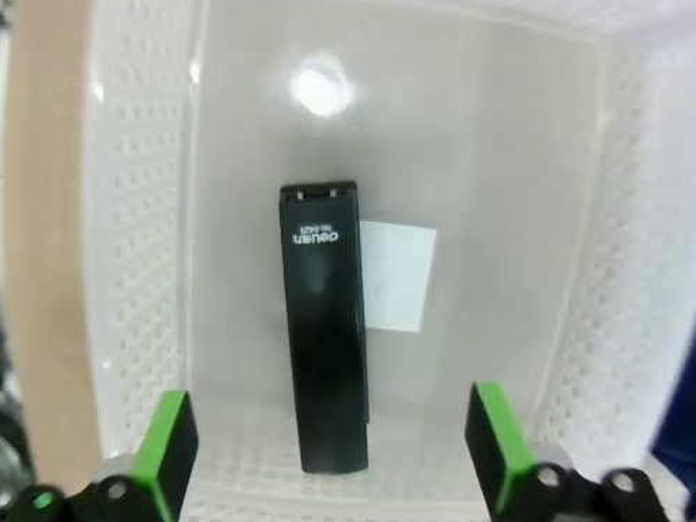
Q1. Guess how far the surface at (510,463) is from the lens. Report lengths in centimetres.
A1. Approximately 10.2cm

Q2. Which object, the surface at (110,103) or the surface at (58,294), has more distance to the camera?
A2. The surface at (58,294)

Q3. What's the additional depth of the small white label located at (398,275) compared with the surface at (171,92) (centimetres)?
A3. Approximately 4.3cm

